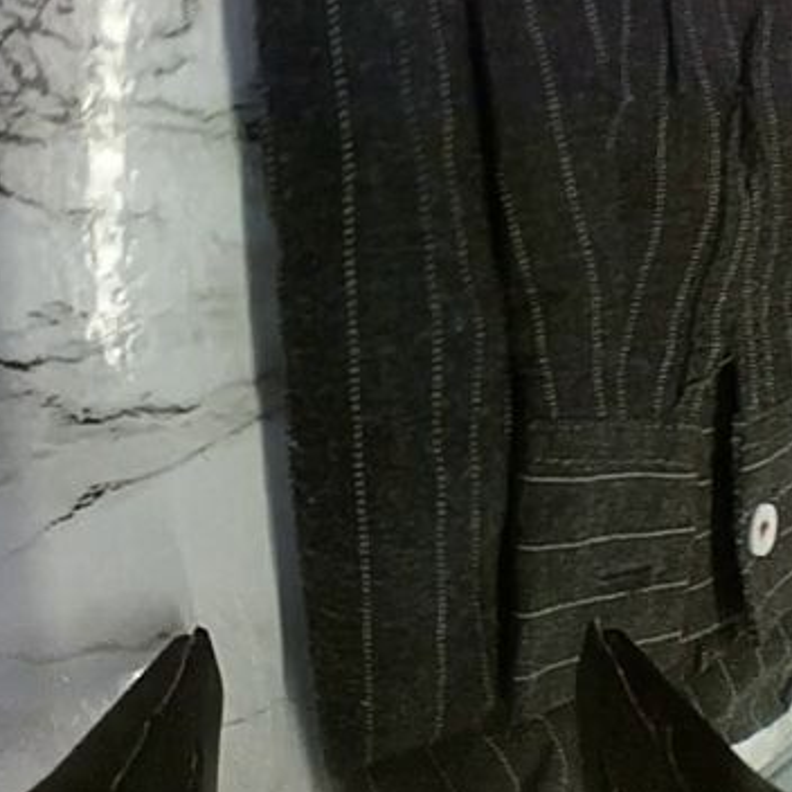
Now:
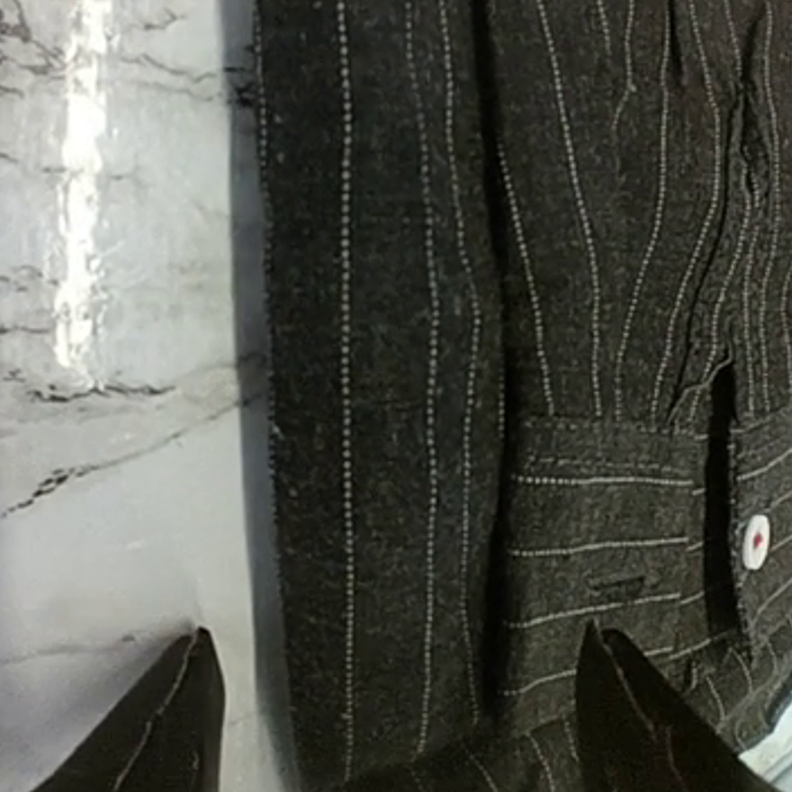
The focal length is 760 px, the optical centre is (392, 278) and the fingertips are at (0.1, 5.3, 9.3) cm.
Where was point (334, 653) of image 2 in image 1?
[353, 645]
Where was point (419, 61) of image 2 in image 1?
[416, 94]
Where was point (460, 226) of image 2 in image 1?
[462, 245]
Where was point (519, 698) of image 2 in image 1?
[531, 683]
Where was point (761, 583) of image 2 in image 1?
[769, 569]
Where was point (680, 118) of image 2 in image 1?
[678, 125]
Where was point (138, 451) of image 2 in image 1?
[168, 464]
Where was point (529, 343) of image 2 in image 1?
[532, 351]
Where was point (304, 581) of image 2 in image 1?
[324, 580]
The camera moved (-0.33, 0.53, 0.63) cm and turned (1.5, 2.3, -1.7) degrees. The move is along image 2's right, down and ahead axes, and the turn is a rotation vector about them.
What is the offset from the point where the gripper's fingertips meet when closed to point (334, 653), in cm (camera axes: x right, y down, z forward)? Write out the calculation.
Match in image 1: (353, 645)
Lens distortion: significant, but it mostly cancels in the depth
Without the rotation = (353, 645) rotated by (-1.5, -2.3, 1.7) degrees = (310, 669)
Disparity in x = 310 - 334 = -24 px
Pixels from centre = 310 - 392 = -82 px
Depth = (focal length * move right - pixels from centre * move ahead) / disparity = (760 * (-0.33) - (-82) * 0.63) / (-24) = (-250.8 - (-51.66)) / (-24) = -199.14 / (-24) = 8.3 cm
Right of the camera ~ -0.7 cm
Down from the camera ~ 4.5 cm
From the fingertips = (right, down, depth) - fingertips = (-0.7, 4.5, 8.3) - (0.1, 5.3, 9.3) = (-0.8, -0.8, -1.0) cm
Between the fingers? maybe
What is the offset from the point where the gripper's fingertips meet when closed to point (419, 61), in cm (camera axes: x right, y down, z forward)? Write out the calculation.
Match in image 1: (416, 94)
Lens distortion: small
Without the rotation = (416, 94) rotated by (-1.5, -2.3, 1.7) degrees = (391, 115)
Disparity in y = 115 - 61 = 54 px
Pixels from centre = 115 - 278 = -163 px
Depth = (focal length * move down - pixels from centre * move ahead) / disparity = (760 * 0.53 - (-163) * 0.63) / 54 = (402.8 - (-102.69)) / 54 = 505.49 / 54 = 9.4 cm
Right of the camera = (x - centre x) * depth / focal length = (419 - 392) * 9.4 / 760 = 0.3 cm
Down from the camera = (y - centre y) * depth / focal length = (61 - 278) * 9.4 / 760 = -2.7 cm
From the fingertips = (right, down, depth) - fingertips = (0.3, -2.7, 9.4) - (0.1, 5.3, 9.3) = (0.2, -8.0, 0.1) cm
Between the fingers? no
